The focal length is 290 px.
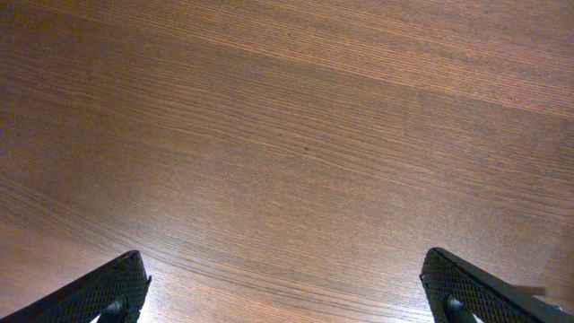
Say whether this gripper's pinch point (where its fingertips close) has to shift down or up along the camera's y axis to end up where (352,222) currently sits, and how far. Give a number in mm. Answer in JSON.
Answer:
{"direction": "down", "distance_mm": 34}

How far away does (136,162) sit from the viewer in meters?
0.353

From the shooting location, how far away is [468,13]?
12.03 inches

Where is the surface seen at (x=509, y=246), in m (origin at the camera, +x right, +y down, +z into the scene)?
(0.238, 0.090, 0.309)

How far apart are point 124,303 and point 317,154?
10.34 inches

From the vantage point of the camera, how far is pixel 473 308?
0.235ft

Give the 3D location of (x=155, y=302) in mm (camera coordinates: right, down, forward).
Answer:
(-164, 173, 356)

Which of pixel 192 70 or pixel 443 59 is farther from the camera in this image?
pixel 192 70

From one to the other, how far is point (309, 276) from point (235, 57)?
0.266 meters

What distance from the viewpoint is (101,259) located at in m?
0.362

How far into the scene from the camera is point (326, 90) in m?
0.325

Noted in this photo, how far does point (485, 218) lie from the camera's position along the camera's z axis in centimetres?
31.1

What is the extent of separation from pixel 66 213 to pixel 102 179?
0.219ft

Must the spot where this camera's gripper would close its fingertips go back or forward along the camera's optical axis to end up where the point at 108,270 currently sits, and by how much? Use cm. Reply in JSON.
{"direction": "back", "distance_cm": 1.9}

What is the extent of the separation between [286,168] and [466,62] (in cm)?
22.4

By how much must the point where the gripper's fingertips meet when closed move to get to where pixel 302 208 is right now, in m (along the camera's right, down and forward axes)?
(0.017, 0.019, 0.237)

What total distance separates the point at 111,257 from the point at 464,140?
0.436m

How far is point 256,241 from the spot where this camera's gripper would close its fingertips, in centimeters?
25.4

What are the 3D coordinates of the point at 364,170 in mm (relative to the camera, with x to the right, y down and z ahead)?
(85, 10, 323)

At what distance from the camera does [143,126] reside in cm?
35.0

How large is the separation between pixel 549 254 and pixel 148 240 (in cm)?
45.0

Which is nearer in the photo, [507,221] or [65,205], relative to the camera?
[507,221]

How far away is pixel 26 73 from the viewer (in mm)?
365

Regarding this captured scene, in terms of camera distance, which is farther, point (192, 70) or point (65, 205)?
point (65, 205)

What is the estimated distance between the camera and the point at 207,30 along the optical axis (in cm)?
33.7
